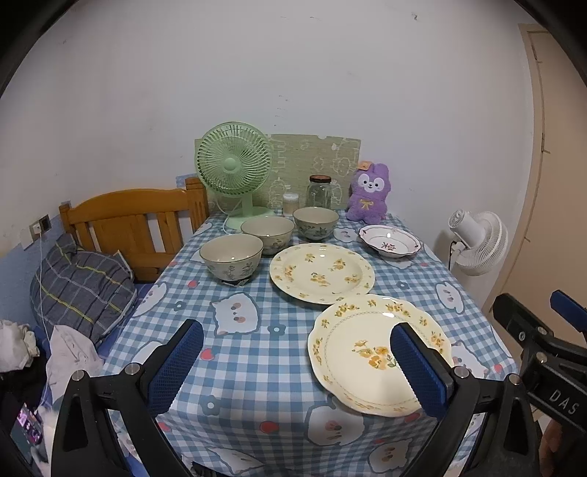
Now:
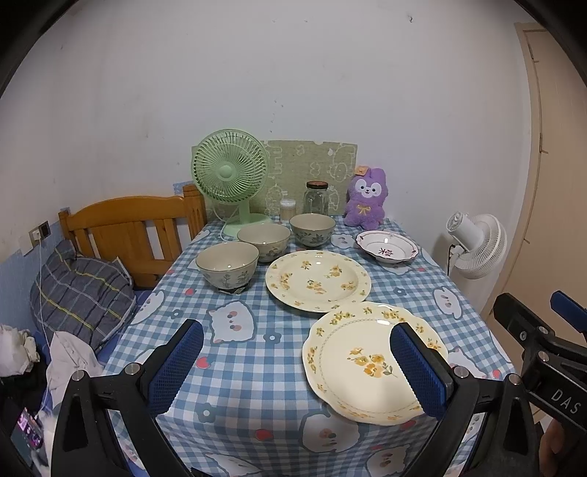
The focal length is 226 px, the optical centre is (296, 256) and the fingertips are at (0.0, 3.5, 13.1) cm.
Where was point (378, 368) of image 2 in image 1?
[383, 361]
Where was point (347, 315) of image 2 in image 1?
[351, 307]
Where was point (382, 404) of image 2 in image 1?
[387, 396]
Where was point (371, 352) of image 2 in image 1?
[375, 345]
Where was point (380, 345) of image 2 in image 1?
[384, 338]
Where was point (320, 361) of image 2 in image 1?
[326, 353]
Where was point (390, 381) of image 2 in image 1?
[394, 373]
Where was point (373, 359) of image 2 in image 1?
[377, 351]
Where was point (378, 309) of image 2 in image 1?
[382, 301]
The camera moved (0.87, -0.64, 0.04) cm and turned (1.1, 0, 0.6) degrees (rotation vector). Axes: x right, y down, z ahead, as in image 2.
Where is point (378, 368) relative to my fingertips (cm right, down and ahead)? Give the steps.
Match in image 1: (383, 361)
Lens distortion: too large to triangulate
Estimated depth ≈ 27.6 cm
Right of the camera ≈ 11.7 cm
Down from the camera ≈ 15.9 cm
Offset = (right, down, depth) − fingertips = (11.7, 15.9, 27.6) − (0.0, 3.5, 13.1) = (11.7, 12.4, 14.5) cm
If I closed now, would that point be between the fingertips? no
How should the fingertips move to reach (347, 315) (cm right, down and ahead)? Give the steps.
Match in image 1: (351, 307)
Lens distortion: small
Without the rotation = (351, 307) rotated by (-1.1, 0, -0.6) degrees = (352, 311)
Disparity in x = 352 − 347 = 5 px, too small to triangulate
Estimated depth ≈ 34.8 cm
Right of the camera ≈ 8.2 cm
Down from the camera ≈ 9.6 cm
Offset = (right, down, depth) − fingertips = (8.2, 9.6, 34.8) − (0.0, 3.5, 13.1) = (8.2, 6.1, 21.7) cm
If I closed now, would that point be between the fingertips? no
